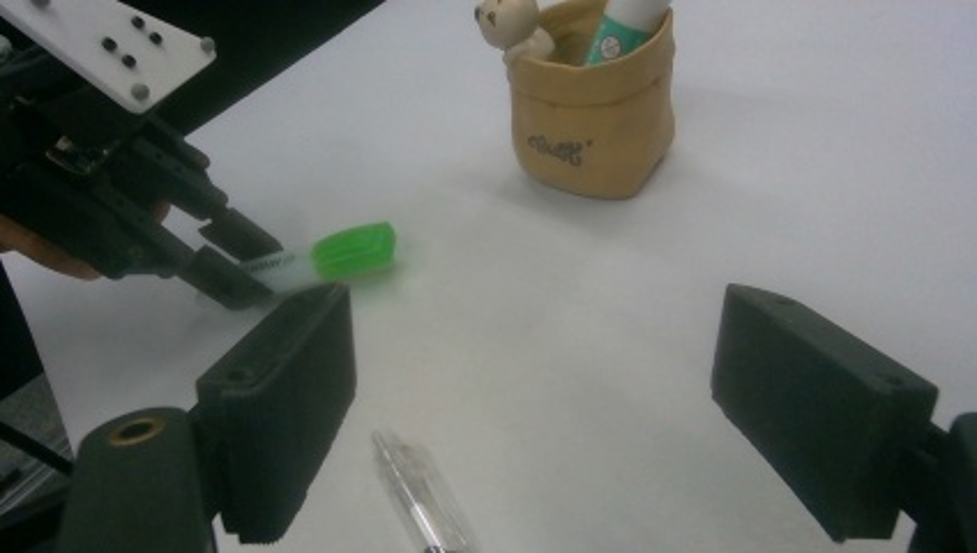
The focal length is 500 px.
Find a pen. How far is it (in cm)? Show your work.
Pixel: (404, 471)
Endpoints: (396, 505), (441, 483)
Span in pixels = sqrt((441 - 396)**2 + (505 - 483)**2) = 50 px
True span ~ 1.9 cm
Depth = focal length * true span / span in pixels = 500 * 1.9 / 50 = 19.0 cm
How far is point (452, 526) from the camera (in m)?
0.179
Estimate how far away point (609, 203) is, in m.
0.262
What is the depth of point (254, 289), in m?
0.270
